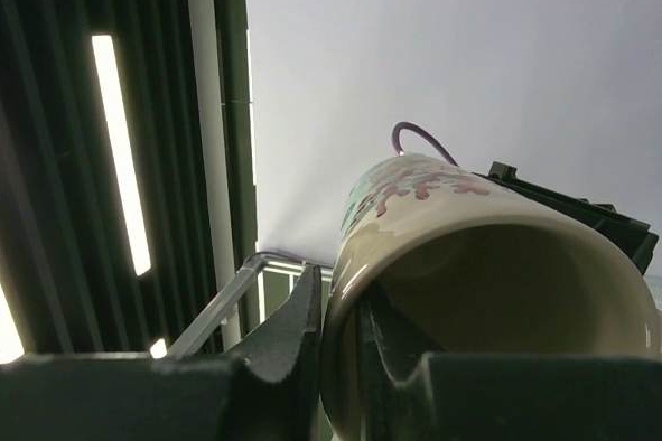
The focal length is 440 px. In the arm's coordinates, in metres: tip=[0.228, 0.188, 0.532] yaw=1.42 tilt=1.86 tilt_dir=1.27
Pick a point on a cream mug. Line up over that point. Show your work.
Cream mug: at (494, 272)
Going straight down, the gripper lands at: (622, 333)
Gap right in the picture ≈ 0.047 m (measured parallel to the ground, though from here the point appears left of the landing spot)
Gap up in the picture ≈ 0.035 m
Picture right, in the arm's axes = (cos(yaw), sin(yaw)) = (cos(1.42), sin(1.42)) = (0.150, 0.989)
Picture up, in the arm's axes = (-sin(yaw), cos(yaw)) = (-0.989, 0.150)
Move = gap right · picture right + gap up · picture up = 0.047 · (0.150, 0.989) + 0.035 · (-0.989, 0.150) = (-0.028, 0.052) m
Target = tip + move = (0.228, 0.188) + (-0.028, 0.052) = (0.200, 0.240) m
Distance to move = √((-0.028)² + 0.052²) = 0.059 m
Lined up before the move (within 0.02 m)? 0.059 ≥ 0.02, so no
